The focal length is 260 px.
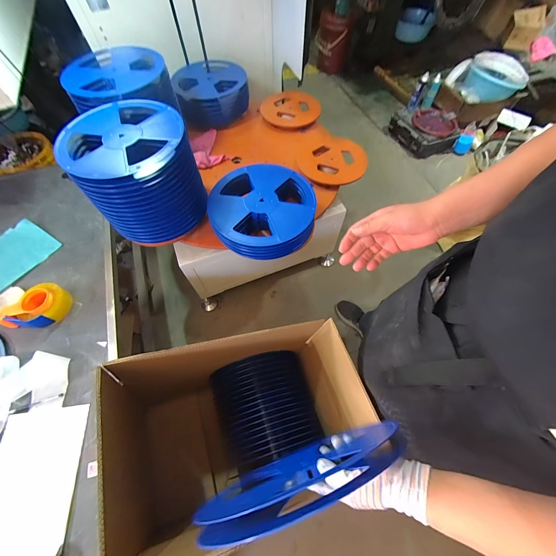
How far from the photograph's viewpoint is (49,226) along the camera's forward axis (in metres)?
0.963

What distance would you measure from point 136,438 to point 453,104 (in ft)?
9.323

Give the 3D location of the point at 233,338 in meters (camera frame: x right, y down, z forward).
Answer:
(-0.111, 0.152, 0.639)

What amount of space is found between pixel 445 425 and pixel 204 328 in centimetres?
102.8

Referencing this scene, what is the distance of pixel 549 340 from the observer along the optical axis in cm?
18.2

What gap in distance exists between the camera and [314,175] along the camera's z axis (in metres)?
0.993

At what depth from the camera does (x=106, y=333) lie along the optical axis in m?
0.778

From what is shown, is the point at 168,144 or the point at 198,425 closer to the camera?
the point at 168,144

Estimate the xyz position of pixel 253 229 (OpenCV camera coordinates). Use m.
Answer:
(-0.079, -0.157, 0.832)

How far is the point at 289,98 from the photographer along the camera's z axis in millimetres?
1255

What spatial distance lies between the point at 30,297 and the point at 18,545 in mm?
597

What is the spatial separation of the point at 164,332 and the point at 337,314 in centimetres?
87.9

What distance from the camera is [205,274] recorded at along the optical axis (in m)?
1.065

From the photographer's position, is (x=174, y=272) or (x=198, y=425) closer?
(x=198, y=425)

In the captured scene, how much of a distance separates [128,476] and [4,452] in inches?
13.64

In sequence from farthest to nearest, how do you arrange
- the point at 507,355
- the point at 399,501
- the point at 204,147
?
the point at 204,147 → the point at 399,501 → the point at 507,355

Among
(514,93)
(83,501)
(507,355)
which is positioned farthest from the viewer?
(514,93)

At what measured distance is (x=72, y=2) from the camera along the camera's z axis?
90.0 centimetres

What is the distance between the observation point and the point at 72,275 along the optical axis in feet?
2.902

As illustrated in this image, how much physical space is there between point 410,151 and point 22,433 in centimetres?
243.4

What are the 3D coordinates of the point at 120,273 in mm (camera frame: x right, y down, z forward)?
(-787, -24, 1281)

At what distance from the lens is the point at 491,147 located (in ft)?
3.845

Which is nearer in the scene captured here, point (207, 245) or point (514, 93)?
point (207, 245)
